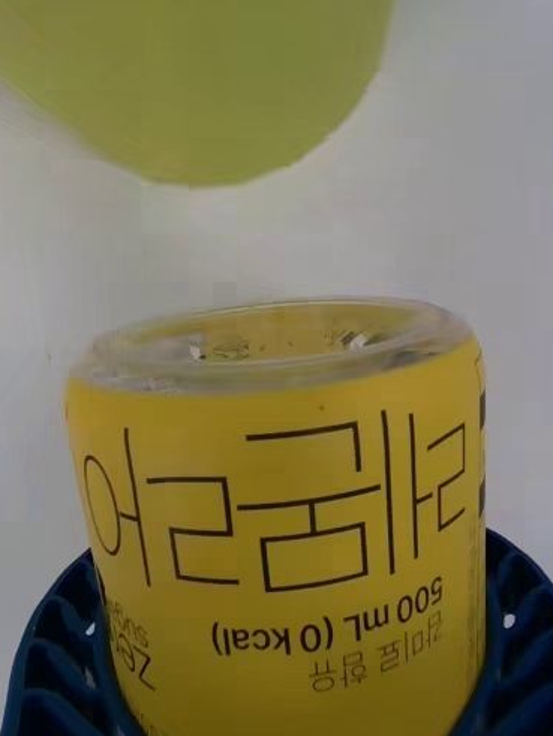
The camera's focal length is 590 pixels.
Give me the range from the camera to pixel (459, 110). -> 24.6 cm
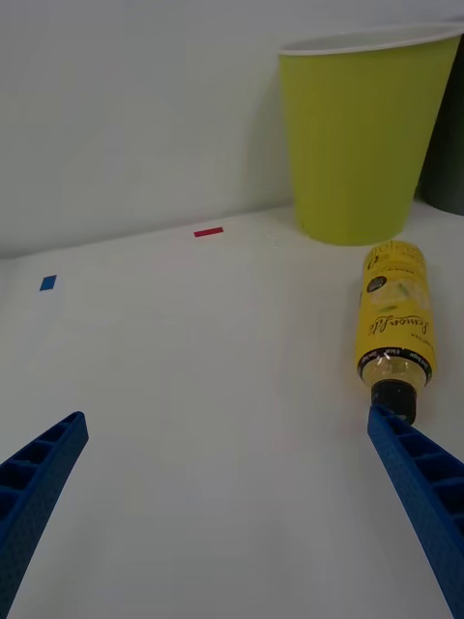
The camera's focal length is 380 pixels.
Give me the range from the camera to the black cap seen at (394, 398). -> 27.0 cm
